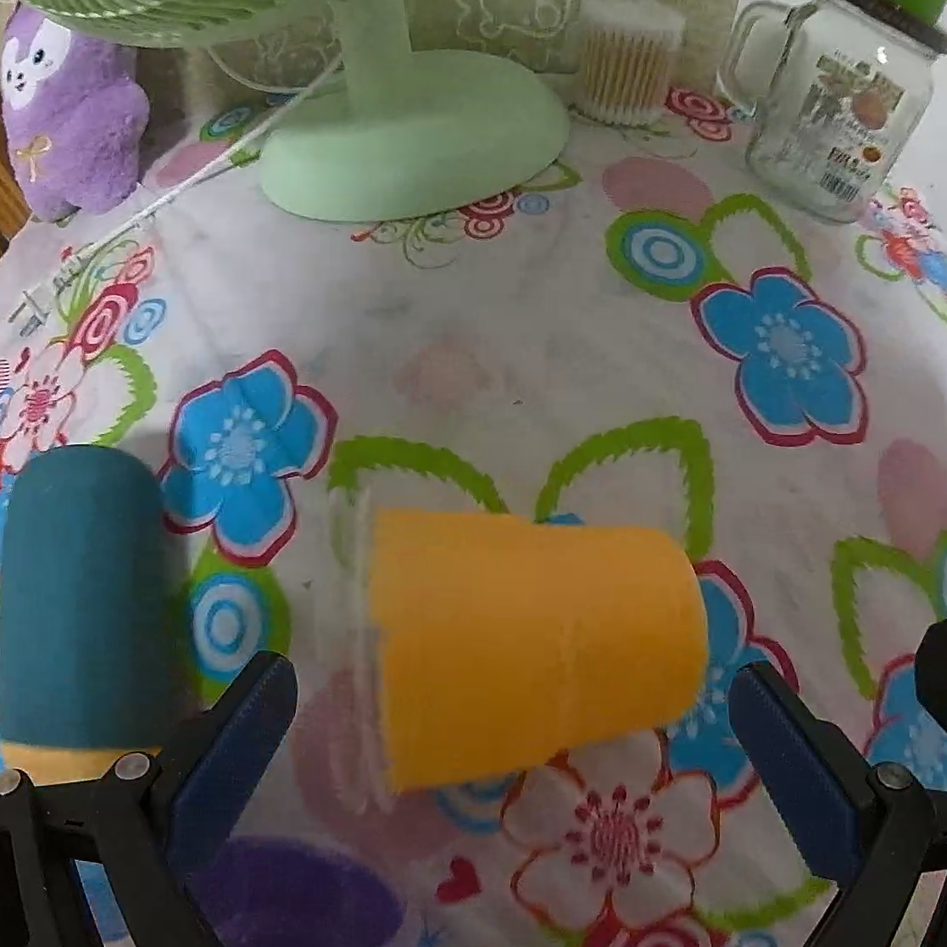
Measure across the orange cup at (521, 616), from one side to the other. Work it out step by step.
Physical size ≈ 5.5 cm
Opposite edges: (510, 515), (538, 766)
Size in the image = √((538 − 510)² + (766 − 515)²) = 253 px
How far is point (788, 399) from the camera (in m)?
0.178
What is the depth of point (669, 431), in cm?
17.4
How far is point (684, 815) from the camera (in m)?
0.135
